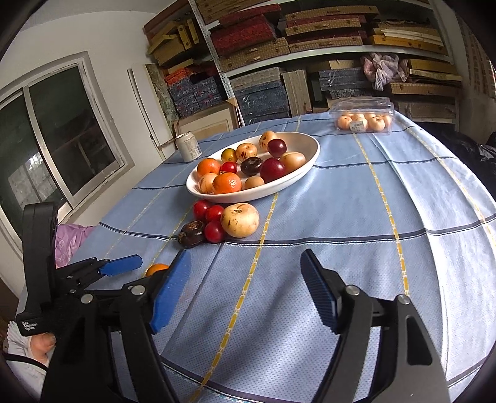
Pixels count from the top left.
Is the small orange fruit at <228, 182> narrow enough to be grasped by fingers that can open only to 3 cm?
No.
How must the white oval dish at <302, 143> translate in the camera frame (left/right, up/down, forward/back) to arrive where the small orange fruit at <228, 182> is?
Left: 14.2 cm, down: 9.3 cm, back: 8.8 cm.
